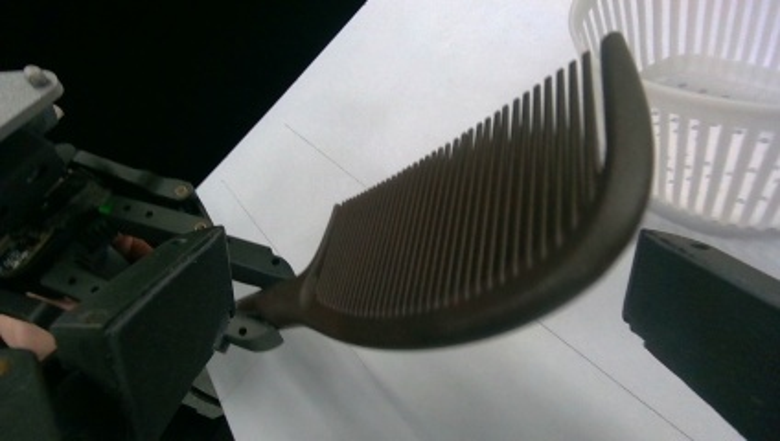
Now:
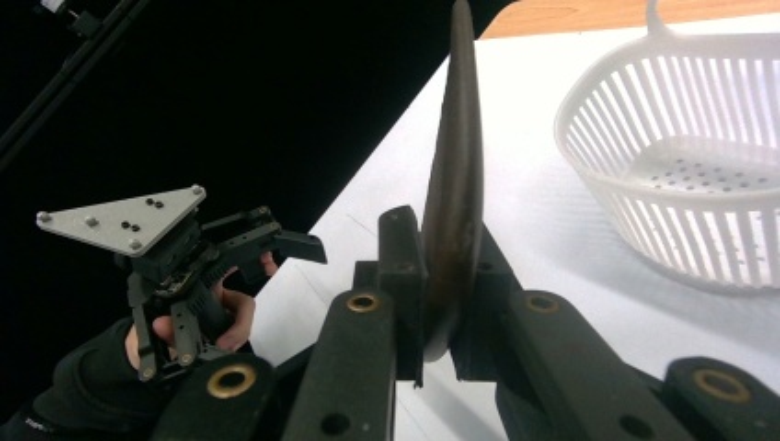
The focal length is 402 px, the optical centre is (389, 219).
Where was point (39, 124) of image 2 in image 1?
out of view
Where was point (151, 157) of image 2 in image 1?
[29, 37]
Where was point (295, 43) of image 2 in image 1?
out of view
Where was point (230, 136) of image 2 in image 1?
[140, 25]
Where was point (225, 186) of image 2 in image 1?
[134, 87]
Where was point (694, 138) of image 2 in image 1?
[702, 58]
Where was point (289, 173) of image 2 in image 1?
[215, 80]
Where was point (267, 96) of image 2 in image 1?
out of view
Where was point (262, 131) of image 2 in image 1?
[181, 23]
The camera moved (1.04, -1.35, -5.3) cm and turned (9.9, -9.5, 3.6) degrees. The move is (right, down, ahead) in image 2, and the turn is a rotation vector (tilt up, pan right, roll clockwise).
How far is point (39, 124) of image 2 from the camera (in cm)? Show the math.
Match in image 1: out of view, so can't triangulate
Depth ≈ 85.2 cm
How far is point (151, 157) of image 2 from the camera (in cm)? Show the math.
Match in image 1: (29, 37)
Lens distortion: small
Corrected for the turn = (29, 37) rotated by (-9.9, 9.5, -3.6) degrees = (142, 148)
Disparity in x = 142 - 151 = -9 px, too small to triangulate
Depth ≈ 96.7 cm
